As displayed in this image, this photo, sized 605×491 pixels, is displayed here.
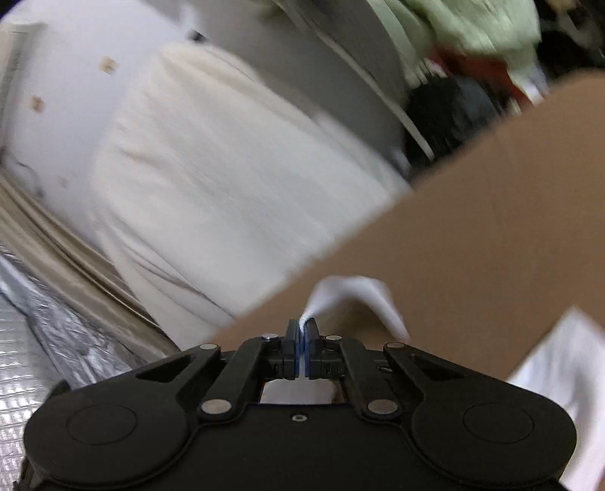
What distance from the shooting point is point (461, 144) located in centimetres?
61.8

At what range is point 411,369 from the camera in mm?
73

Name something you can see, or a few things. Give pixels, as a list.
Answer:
- garment [348,291]

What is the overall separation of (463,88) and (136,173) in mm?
893

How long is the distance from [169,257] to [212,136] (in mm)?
309

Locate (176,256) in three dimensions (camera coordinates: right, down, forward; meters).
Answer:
(-0.301, -0.012, 0.637)

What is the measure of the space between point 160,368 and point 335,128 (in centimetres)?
64.8

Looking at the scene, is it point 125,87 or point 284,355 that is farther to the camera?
point 125,87

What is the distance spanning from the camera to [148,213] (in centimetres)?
62.3

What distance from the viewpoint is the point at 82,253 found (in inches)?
41.17

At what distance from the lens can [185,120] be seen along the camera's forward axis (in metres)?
0.566

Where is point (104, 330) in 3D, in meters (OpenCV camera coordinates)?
(-0.870, 0.307, 1.000)

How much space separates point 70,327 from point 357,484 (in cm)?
135.1

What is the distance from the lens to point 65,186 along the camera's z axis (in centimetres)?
100.7

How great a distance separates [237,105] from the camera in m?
0.554

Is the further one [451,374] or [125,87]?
[125,87]

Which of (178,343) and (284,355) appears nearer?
(284,355)

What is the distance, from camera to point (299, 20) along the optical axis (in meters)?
0.499
